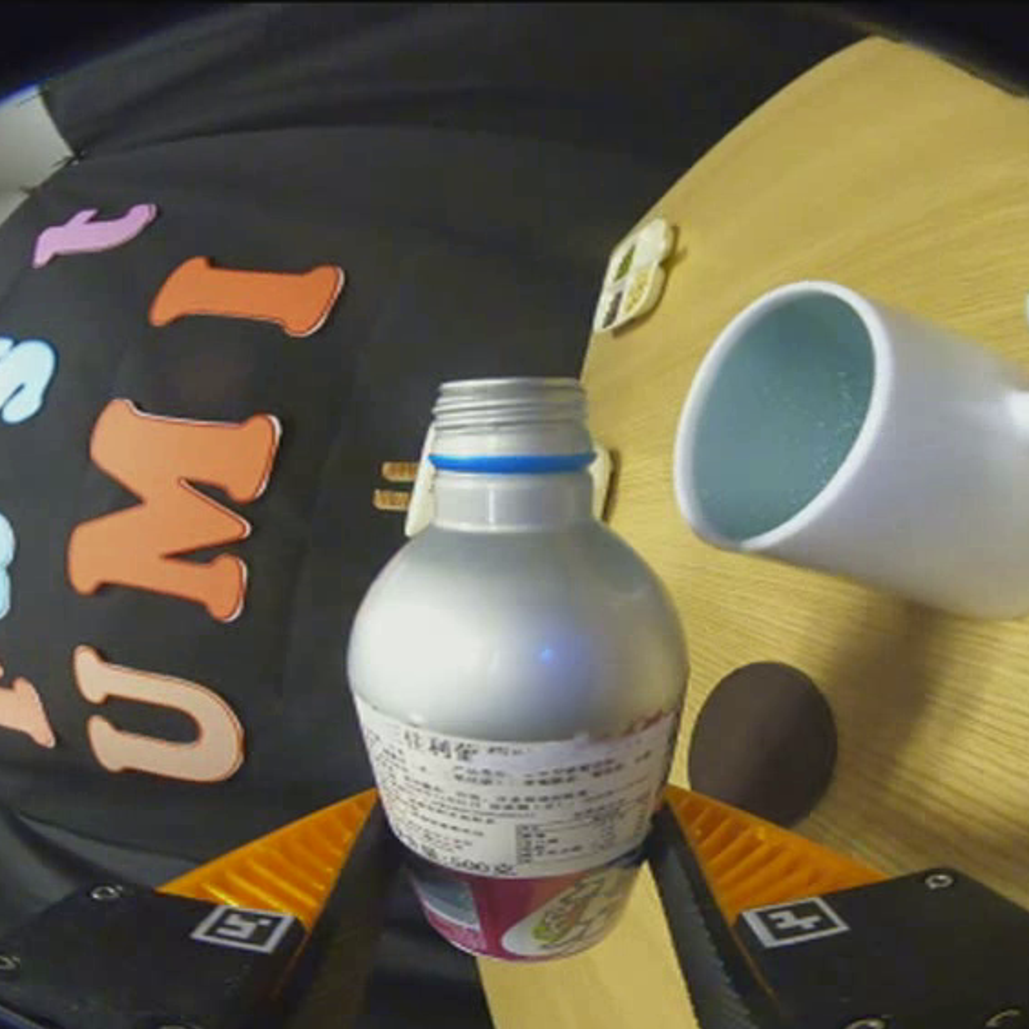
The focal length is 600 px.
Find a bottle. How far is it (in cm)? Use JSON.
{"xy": [515, 670], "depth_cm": 9.0}
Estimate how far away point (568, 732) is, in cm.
9.2
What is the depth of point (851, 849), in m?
0.143
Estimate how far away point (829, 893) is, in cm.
7.3
